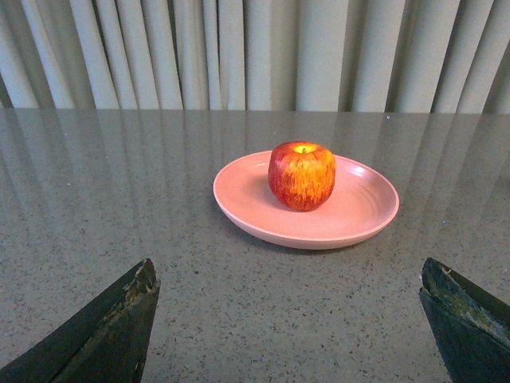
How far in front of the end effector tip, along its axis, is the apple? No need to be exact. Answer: It's 20 cm.
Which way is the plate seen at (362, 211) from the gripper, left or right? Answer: Looks like right.
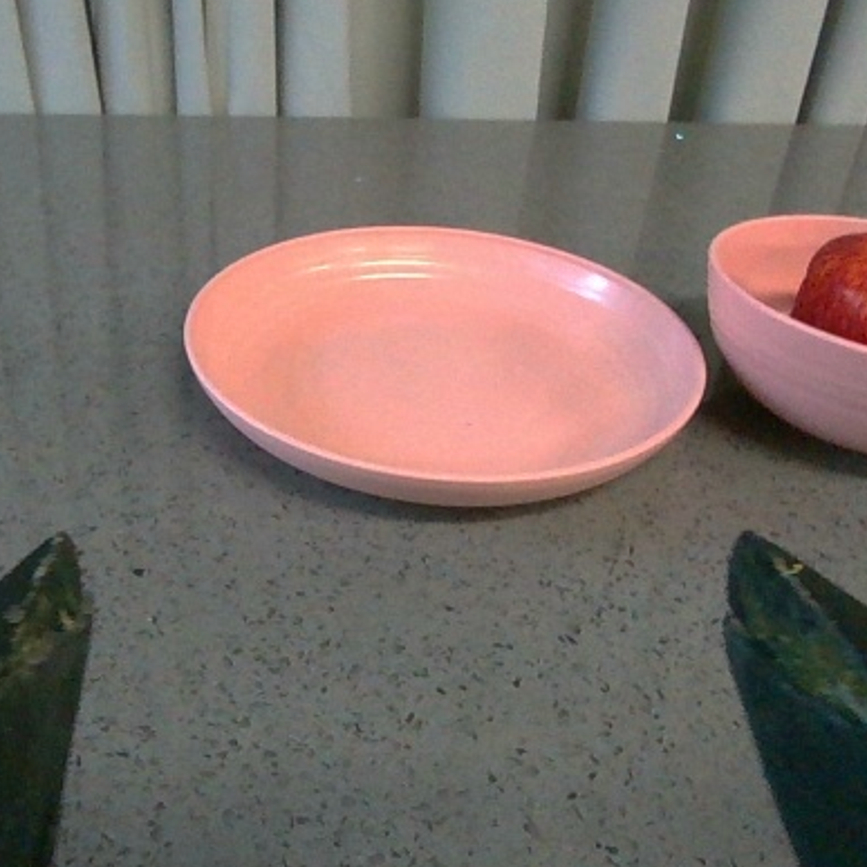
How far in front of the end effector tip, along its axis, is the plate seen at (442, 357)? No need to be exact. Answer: It's 24 cm.
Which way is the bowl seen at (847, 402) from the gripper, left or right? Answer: Looks like right.
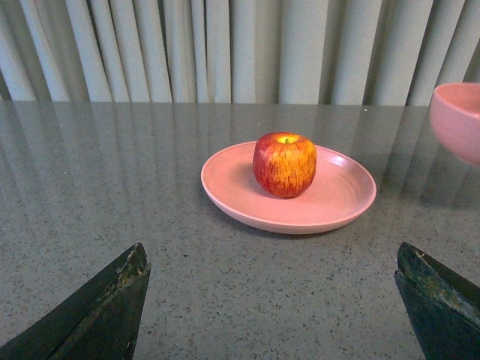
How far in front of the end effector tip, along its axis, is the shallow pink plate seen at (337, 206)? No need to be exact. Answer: It's 19 cm.
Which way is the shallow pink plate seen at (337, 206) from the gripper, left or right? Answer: Looks like right.
